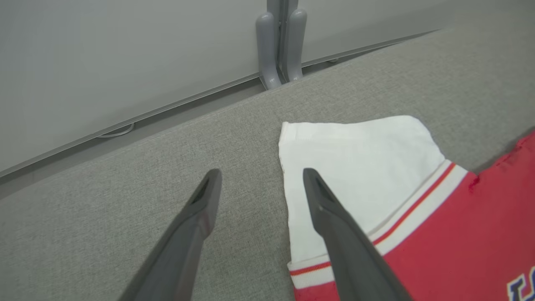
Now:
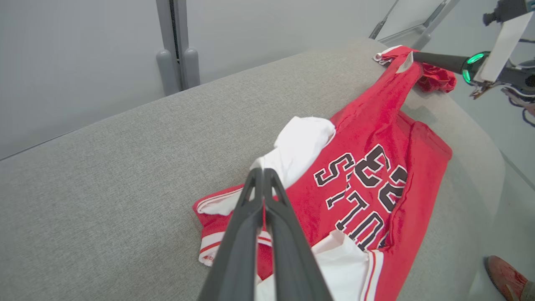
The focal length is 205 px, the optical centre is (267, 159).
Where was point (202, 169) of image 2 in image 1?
hidden
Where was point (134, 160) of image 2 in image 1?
[227, 197]
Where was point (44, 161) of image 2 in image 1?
[119, 180]
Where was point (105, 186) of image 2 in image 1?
hidden
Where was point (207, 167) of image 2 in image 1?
hidden
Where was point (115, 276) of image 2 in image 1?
out of view
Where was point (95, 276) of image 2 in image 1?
out of view
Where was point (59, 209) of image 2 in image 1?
[134, 262]
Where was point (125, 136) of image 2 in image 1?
[216, 152]
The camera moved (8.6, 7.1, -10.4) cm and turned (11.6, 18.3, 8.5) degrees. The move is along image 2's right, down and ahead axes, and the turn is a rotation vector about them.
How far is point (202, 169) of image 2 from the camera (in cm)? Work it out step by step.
In image 1: hidden, so can't triangulate
Estimated depth ≈ 25.9 cm
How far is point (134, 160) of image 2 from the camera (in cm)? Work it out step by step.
In image 1: (227, 197)
Lens distortion: small
With the camera's turn undone = (227, 197) rotated by (-11.6, -18.3, -8.5) degrees = (157, 263)
Parallax in y = 263 − 160 = 103 px
Pixels from centre = 263 − 159 = 104 px
Depth = (focal length × move down − pixels from centre × move ahead) / parallax = (205 × 7.1 − 104 × (-10.4)) / 103 = (1455.5 − (-1081.6)) / 103 = 2537.1 / 103 = 24.6 cm
